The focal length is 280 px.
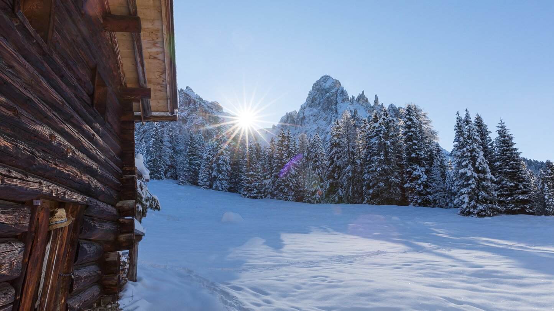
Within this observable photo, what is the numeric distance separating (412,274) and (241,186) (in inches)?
1504

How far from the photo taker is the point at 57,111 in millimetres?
2785

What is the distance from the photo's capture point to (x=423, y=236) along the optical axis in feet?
45.6

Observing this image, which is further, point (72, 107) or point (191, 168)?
point (191, 168)

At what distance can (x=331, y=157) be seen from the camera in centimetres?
3762

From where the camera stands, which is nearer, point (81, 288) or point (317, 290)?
point (81, 288)

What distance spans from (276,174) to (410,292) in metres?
32.9

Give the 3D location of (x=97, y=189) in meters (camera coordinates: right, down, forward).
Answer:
(-2.49, 0.48, 3.85)

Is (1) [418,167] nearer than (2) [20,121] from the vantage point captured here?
No

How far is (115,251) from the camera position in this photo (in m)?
4.77

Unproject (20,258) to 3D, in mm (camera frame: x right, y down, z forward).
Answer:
(-2092, 841, 2266)

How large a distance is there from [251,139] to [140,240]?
4041cm

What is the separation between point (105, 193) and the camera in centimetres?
428

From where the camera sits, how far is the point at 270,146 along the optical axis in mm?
41594

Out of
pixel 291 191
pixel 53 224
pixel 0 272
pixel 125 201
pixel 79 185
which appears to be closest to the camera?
pixel 0 272

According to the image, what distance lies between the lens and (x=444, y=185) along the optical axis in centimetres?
3119

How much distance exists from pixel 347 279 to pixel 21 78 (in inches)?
275

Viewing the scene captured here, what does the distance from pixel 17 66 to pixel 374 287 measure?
21.8ft

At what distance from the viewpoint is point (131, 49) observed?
16.6ft

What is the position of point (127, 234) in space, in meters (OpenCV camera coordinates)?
(-2.67, 1.42, 4.96)

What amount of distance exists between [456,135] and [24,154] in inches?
1094

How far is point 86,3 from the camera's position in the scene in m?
3.58

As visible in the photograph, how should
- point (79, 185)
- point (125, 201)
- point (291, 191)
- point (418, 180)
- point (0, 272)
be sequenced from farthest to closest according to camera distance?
point (291, 191), point (418, 180), point (125, 201), point (79, 185), point (0, 272)
